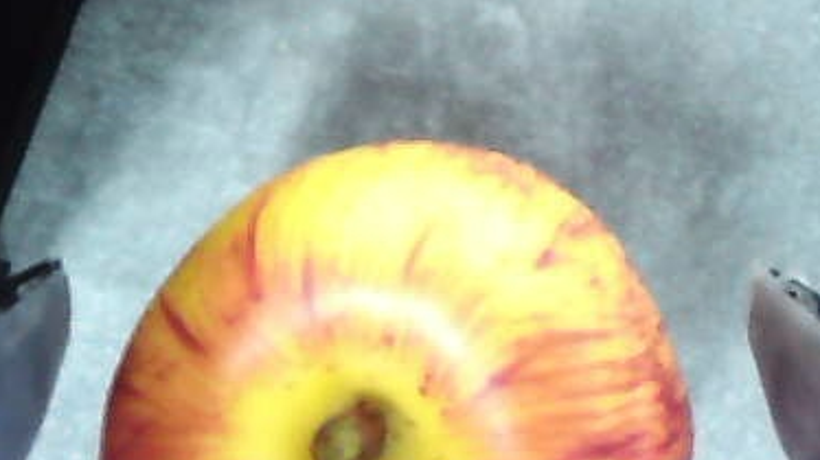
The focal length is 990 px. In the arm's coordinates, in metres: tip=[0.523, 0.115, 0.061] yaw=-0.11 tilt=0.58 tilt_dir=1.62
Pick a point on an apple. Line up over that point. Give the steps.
Apple: pixel (397, 393)
Where the gripper would land: (431, 288)
Offset right in the image ≈ -0.001 m
Offset up in the image ≈ -0.012 m
Image right, in the arm's axes = (cos(yaw), sin(yaw)) = (cos(-0.11), sin(-0.11)) = (0.994, -0.110)
Image up, in the arm's axes = (-sin(yaw), cos(yaw)) = (0.110, 0.994)
Move = offset right * image right + offset up * image up = -0.001 * (0.994, -0.110) + (-0.012) * (0.110, 0.994) = (-0.002, -0.012) m
New position = tip + move = (0.523, 0.115) + (-0.002, -0.012) = (0.521, 0.103) m
Length of the move = sqrt((-0.002)^2 + (-0.012)^2) = 0.012 m
Lined up before the move (within 0.02 m)? 0.012 < 0.02, so yes
